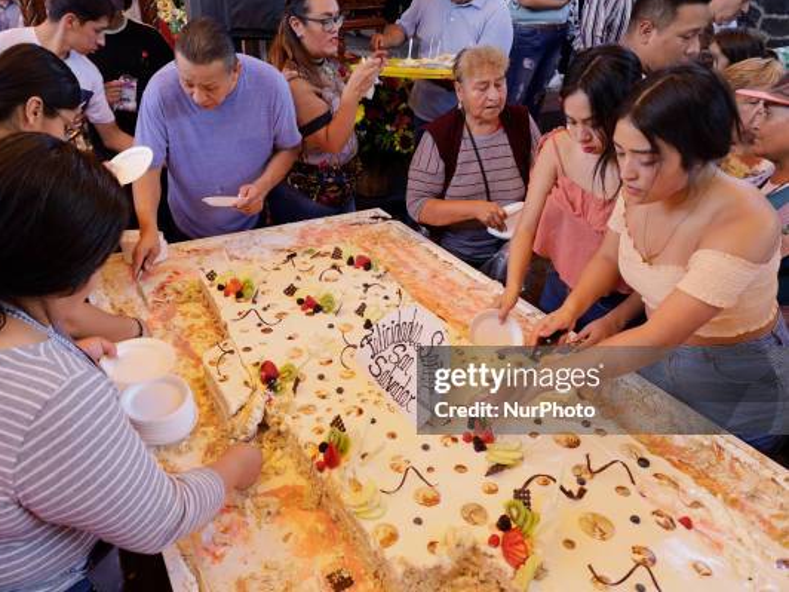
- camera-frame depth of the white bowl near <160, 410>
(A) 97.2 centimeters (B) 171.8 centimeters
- (B)
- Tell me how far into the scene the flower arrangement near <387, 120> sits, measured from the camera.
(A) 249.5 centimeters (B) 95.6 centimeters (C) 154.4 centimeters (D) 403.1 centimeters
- (D)
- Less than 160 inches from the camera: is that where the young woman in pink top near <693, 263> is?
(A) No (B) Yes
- (B)
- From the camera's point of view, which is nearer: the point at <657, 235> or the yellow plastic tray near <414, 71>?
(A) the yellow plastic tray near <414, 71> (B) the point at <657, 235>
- (B)
